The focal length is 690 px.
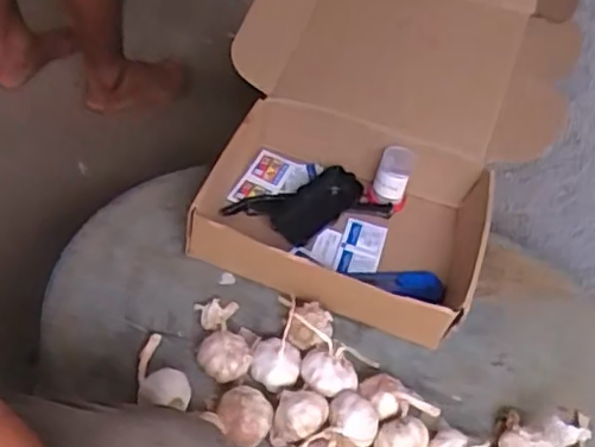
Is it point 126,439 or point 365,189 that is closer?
point 126,439

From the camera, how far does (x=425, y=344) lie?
68.6 centimetres

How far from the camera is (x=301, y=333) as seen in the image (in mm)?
645

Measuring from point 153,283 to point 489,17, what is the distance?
1.749 ft

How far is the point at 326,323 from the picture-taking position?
2.177 feet

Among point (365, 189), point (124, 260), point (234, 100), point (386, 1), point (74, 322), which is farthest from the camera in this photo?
point (234, 100)

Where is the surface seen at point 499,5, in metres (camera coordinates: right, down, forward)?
(0.244, -0.264, 0.849)

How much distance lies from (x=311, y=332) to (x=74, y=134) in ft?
3.78

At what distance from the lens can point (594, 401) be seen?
0.66m

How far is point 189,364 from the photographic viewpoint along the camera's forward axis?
0.64 meters

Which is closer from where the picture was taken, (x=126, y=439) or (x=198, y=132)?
(x=126, y=439)

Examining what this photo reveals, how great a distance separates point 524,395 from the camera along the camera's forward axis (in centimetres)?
66.8

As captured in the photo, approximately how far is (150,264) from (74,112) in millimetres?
1015

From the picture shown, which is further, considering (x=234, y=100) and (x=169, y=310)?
(x=234, y=100)

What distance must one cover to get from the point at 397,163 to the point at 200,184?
22.5 centimetres

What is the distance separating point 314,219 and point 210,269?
0.448 feet

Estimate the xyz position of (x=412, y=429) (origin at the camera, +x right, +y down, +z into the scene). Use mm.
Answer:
(95, 170, 591)

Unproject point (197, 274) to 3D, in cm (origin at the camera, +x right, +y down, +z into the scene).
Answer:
(-10.4, 5.2, 71.8)

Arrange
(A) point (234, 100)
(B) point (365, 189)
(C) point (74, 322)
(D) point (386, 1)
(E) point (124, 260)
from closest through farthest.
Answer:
(C) point (74, 322)
(E) point (124, 260)
(B) point (365, 189)
(D) point (386, 1)
(A) point (234, 100)

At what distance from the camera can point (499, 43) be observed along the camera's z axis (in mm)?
890

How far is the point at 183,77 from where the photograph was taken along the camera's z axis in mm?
1533

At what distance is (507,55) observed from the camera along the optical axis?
0.90 metres

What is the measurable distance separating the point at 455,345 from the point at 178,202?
0.33 m
